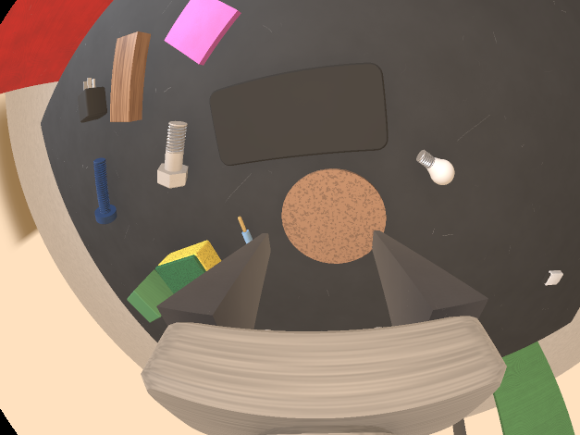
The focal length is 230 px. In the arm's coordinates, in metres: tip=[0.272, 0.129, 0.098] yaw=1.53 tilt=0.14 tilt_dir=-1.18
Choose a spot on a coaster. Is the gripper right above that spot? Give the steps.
Coaster: at (333, 216)
Going straight down, the gripper lands at: (327, 210)
Gap right in the image ≈ 0.005 m
Gap up in the image ≈ -0.006 m
Image right, in the arm's axes = (cos(yaw), sin(yaw)) = (cos(1.53), sin(1.53)) = (0.041, 0.999)
Image up, in the arm's axes = (-sin(yaw), cos(yaw)) = (-0.999, 0.041)
Move = gap right × image right + gap up × image up = 0.005 × (0.041, 0.999) + (-0.006) × (-0.999, 0.041) = (0.006, 0.005) m
Target = tip + move = (0.272, 0.129) + (0.006, 0.005) = (0.278, 0.134) m
Length of the move = √(0.006² + 0.005²) = 0.008 m
Lined up (within 0.02 m)? 0.008 < 0.02, so yes
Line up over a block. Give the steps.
Block: at (129, 77)
Going straight down, the gripper lands at: (327, 210)
Gap right in the image ≈ -0.205 m
Gap up in the image ≈ 0.160 m
Image right, in the arm's axes = (cos(yaw), sin(yaw)) = (cos(1.53), sin(1.53)) = (0.041, 0.999)
Image up, in the arm's axes = (-sin(yaw), cos(yaw)) = (-0.999, 0.041)
Move = gap right × image right + gap up × image up = -0.205 × (0.041, 0.999) + 0.160 × (-0.999, 0.041) = (-0.168, -0.198) m
Target = tip + move = (0.272, 0.129) + (-0.168, -0.198) = (0.104, -0.069) m
Length of the move = √((-0.168)² + (-0.198)²) = 0.260 m
Lined up before the move (within 0.02 m)? 0.260 ≥ 0.02, so no
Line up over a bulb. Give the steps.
Bulb: at (437, 167)
Going straight down, the gripper lands at: (327, 210)
Gap right in the image ≈ 0.092 m
Gap up in the image ≈ 0.048 m
Image right, in the arm's axes = (cos(yaw), sin(yaw)) = (cos(1.53), sin(1.53)) = (0.041, 0.999)
Image up, in the arm's axes = (-sin(yaw), cos(yaw)) = (-0.999, 0.041)
Move = gap right × image right + gap up × image up = 0.092 × (0.041, 0.999) + 0.048 × (-0.999, 0.041) = (-0.044, 0.094) m
Target = tip + move = (0.272, 0.129) + (-0.044, 0.094) = (0.228, 0.223) m
Length of the move = √((-0.044)² + 0.094²) = 0.104 m
Lined up before the move (within 0.02 m)? 0.104 ≥ 0.02, so no
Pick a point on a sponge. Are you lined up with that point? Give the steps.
Sponge: at (187, 265)
Going straight down, the gripper lands at: (327, 210)
Gap right in the image ≈ -0.155 m
Gap up in the image ≈ -0.057 m
Image right, in the arm's axes = (cos(yaw), sin(yaw)) = (cos(1.53), sin(1.53)) = (0.041, 0.999)
Image up, in the arm's axes = (-sin(yaw), cos(yaw)) = (-0.999, 0.041)
Move = gap right × image right + gap up × image up = -0.155 × (0.041, 0.999) + (-0.057) × (-0.999, 0.041) = (0.051, -0.157) m
Target = tip + move = (0.272, 0.129) + (0.051, -0.157) = (0.323, -0.028) m
Length of the move = √(0.051² + (-0.157)²) = 0.165 m
Lined up (within 0.02 m)? 0.165 ≥ 0.02, so no
